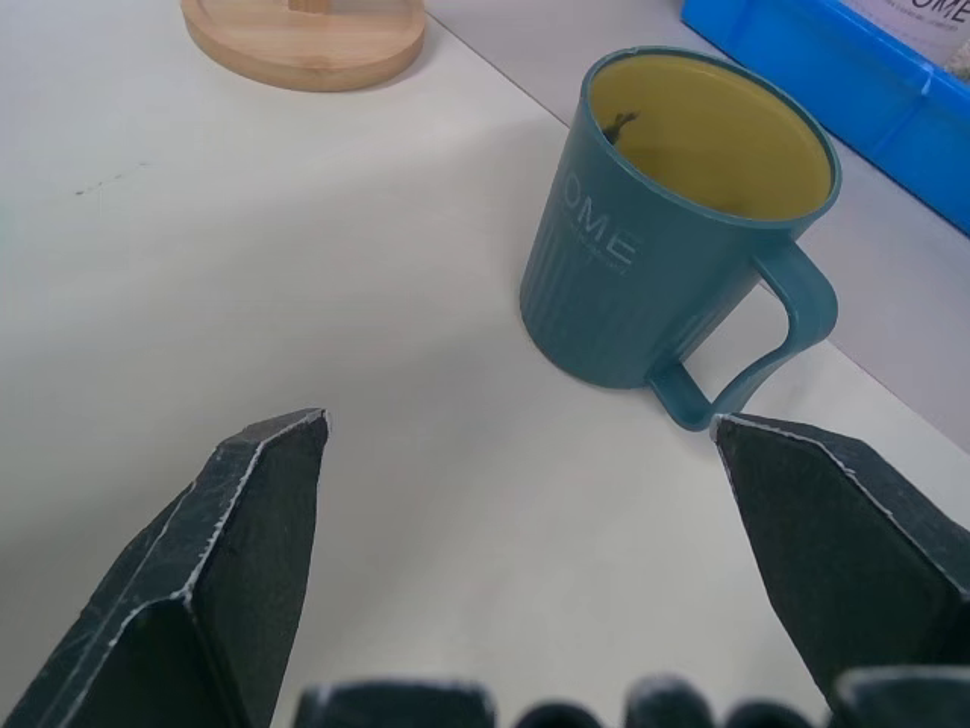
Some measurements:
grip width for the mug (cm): 8.7
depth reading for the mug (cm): 16.5
